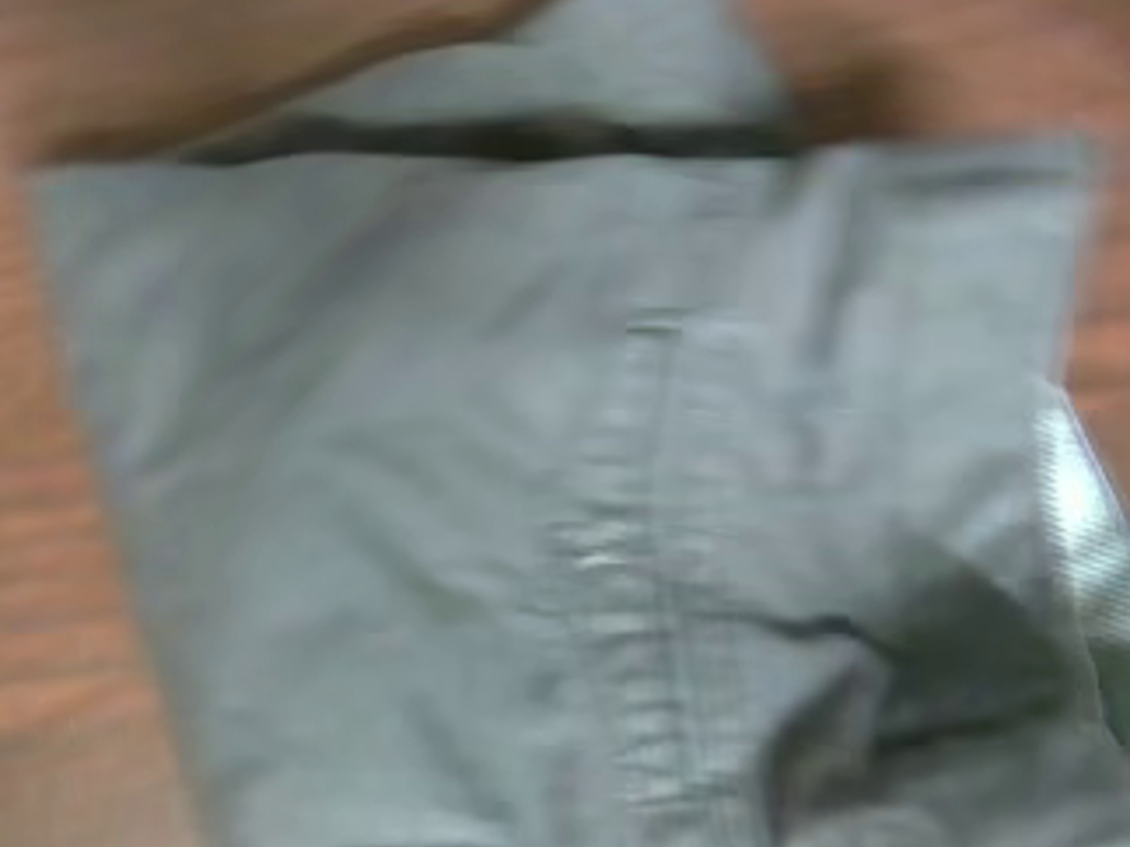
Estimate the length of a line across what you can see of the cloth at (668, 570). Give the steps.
Physical size ≈ 28.4 cm
Endpoints: (166, 696), (1092, 464)
Apparent size = √((1092 - 166)² + (696 - 464)²) = 955 px
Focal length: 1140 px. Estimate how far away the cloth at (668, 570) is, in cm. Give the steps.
Depth = focal length × physical size / apparent size = 1140 × 28.4 / 955 = 33.9 cm
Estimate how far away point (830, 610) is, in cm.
33.9
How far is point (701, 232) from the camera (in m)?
0.32
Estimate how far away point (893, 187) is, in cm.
31.5
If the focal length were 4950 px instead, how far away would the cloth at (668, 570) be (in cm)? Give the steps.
Depth = focal length × physical size / apparent size = 4950 × 28.4 / 955 = 147.2 cm
